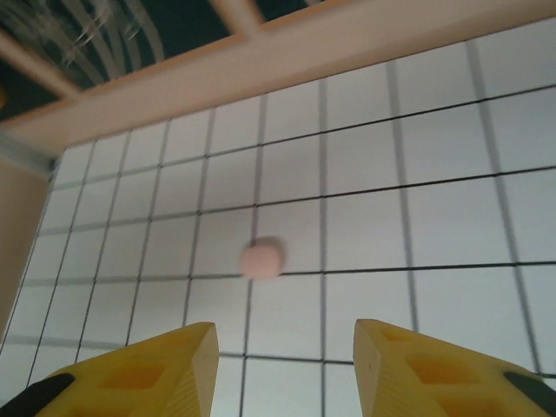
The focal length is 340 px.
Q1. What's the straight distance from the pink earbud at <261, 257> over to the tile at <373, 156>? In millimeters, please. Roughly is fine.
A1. 194 mm

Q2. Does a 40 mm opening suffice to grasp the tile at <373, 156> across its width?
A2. no

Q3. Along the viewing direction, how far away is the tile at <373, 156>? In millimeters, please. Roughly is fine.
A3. 443 mm

